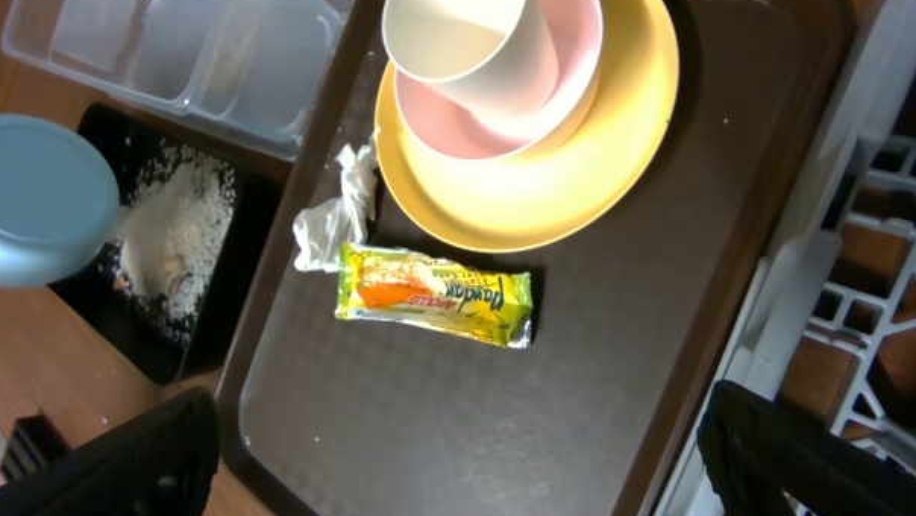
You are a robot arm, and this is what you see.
end effector tip to the white cup located at (457,31) distance (inches) = 7.6
fingers-to-plate located at (624,146) vertical offset, tool frame (inches; count up as positive) = 0.5
the white bowl located at (560,93) from gripper fingertips (inches) = 8.0
fingertips to the wrapper located at (434,295) along approach axis (inches) = 7.6
